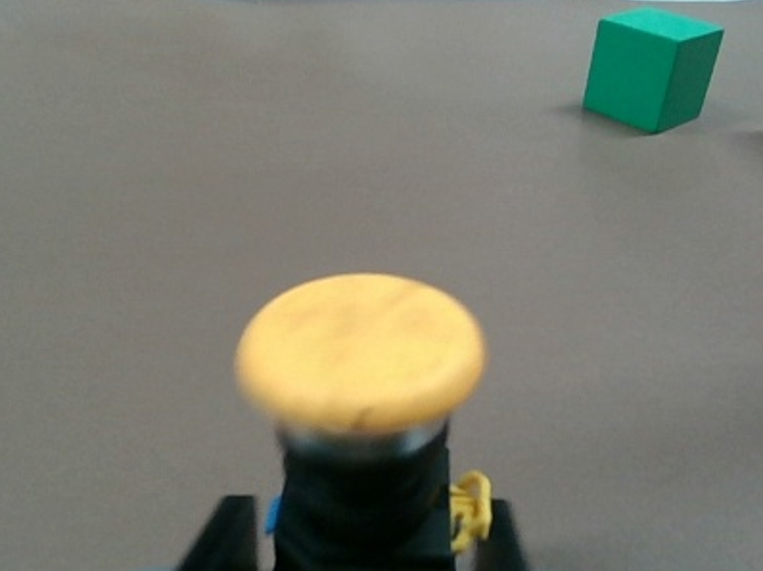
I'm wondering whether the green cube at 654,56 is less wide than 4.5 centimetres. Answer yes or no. no
